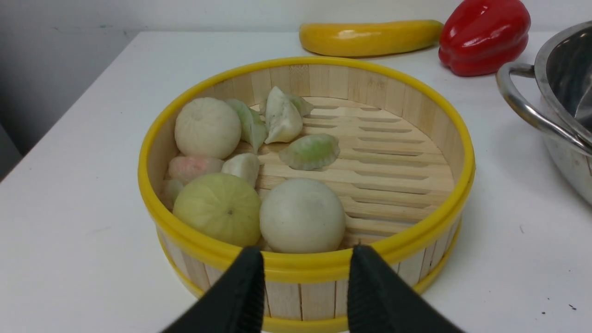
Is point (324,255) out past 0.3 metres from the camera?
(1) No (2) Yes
(1) No
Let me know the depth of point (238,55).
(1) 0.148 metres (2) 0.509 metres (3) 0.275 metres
(2) 0.509 metres
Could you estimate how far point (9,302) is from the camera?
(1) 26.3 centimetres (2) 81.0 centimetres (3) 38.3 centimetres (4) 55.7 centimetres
(1) 26.3 centimetres
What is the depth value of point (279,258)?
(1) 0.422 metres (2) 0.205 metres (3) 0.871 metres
(2) 0.205 metres
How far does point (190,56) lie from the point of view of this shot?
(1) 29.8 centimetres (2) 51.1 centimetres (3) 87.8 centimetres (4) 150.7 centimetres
(2) 51.1 centimetres
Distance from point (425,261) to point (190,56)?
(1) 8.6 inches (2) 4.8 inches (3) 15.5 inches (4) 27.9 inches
(3) 15.5 inches
